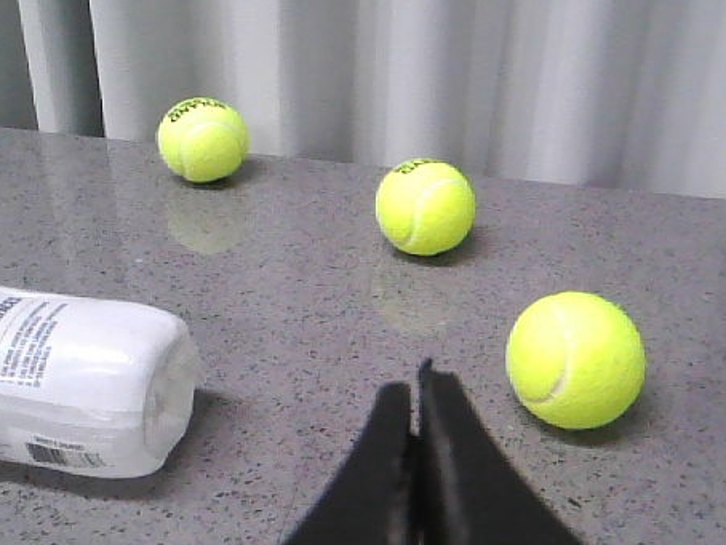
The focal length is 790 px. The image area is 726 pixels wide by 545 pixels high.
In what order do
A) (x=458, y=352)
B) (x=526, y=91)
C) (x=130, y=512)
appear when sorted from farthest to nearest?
(x=526, y=91) → (x=458, y=352) → (x=130, y=512)

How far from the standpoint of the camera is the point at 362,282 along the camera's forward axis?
51.3cm

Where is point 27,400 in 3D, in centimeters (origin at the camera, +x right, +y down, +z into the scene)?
(-13.4, 5.1, 33.0)

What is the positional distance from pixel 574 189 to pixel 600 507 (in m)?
0.36

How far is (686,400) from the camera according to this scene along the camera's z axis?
0.42 m

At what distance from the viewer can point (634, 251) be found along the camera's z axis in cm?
56.1

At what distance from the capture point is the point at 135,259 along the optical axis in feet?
1.75

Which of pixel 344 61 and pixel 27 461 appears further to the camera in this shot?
pixel 344 61

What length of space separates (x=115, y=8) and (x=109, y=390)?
43.9 cm

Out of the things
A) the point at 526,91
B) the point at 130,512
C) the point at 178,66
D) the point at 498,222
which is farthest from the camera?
the point at 178,66

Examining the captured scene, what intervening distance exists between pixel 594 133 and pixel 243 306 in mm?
342

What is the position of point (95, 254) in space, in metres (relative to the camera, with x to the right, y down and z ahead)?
(-0.177, -0.012, 0.537)

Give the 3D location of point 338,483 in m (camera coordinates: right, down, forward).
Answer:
(-0.003, 0.023, 0.087)

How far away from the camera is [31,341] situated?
13.19 inches

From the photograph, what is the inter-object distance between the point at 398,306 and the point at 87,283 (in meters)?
0.20

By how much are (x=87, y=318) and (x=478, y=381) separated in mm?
201

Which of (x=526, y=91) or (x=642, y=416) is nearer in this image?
(x=642, y=416)

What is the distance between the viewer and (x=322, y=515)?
8.1 centimetres

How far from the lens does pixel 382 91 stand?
67.9cm

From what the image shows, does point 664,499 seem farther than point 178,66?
No

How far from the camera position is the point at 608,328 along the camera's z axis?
14.58 inches

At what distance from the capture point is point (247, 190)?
2.077 ft

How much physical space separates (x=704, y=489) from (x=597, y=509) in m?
0.05
